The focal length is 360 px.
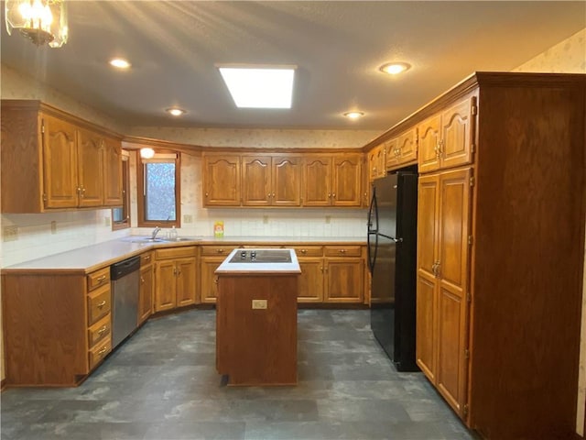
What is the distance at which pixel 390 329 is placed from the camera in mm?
3096

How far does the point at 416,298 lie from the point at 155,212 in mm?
3776

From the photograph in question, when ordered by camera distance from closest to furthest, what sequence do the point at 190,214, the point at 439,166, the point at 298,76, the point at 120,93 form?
the point at 439,166 → the point at 298,76 → the point at 120,93 → the point at 190,214

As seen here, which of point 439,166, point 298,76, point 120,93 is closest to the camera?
point 439,166

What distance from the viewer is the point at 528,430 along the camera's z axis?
6.88 feet

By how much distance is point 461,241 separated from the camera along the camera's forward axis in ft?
7.02

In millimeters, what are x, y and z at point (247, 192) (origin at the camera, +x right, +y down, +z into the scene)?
(-617, -368, 4875)

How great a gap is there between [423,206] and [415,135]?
605 mm

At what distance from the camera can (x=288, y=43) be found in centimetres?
231

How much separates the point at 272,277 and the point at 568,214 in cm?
188

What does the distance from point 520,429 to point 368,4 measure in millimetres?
2532

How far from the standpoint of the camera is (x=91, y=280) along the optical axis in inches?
109

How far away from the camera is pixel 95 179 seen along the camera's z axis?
339 centimetres

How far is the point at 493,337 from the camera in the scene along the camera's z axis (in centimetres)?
206

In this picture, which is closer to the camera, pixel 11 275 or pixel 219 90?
pixel 11 275

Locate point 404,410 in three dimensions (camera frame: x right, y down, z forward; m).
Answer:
(0.75, 1.28, 2.42)

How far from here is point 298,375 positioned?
9.45ft

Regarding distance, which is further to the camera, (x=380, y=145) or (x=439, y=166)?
(x=380, y=145)

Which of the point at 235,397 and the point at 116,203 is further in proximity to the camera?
the point at 116,203

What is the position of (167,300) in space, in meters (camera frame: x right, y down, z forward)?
(-1.52, 0.97, 4.32)

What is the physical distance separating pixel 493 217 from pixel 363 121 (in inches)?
111

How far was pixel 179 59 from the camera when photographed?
101 inches

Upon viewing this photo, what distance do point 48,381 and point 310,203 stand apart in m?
3.37
